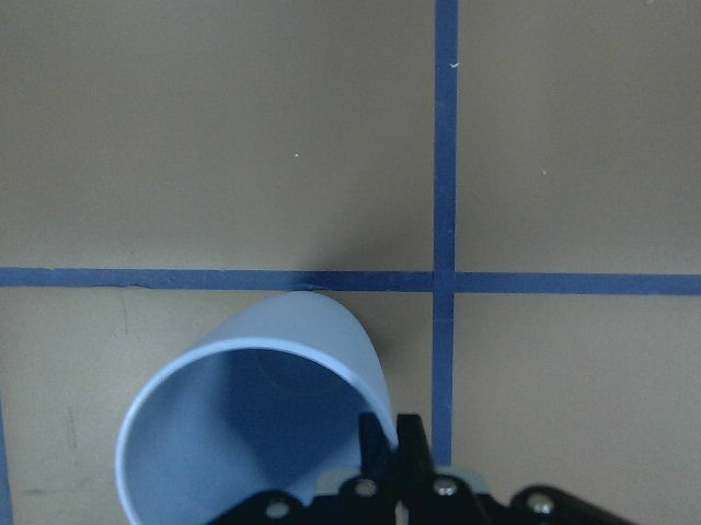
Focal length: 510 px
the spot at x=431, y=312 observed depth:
24.1 cm
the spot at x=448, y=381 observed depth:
24.5 cm
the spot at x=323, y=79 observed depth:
23.1 cm
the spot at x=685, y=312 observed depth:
23.2 cm
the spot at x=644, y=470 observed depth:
24.4 cm
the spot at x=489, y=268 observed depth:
23.6 cm
